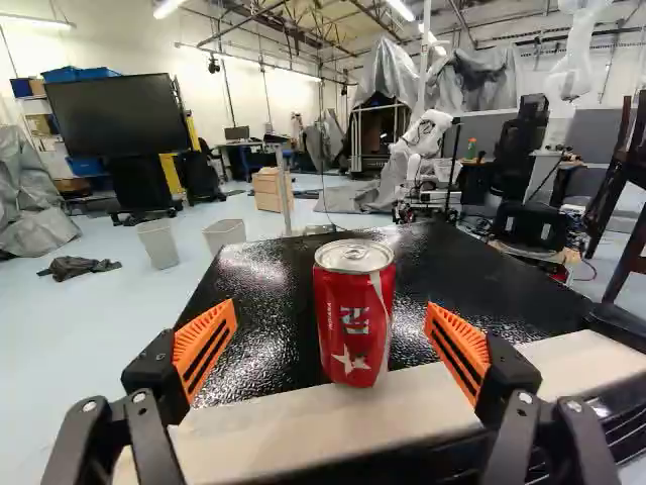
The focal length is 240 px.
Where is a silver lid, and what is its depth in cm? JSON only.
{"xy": [357, 257], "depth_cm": 15.7}
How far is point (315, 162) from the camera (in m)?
7.536
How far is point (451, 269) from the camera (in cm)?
34.4
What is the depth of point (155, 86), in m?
2.743
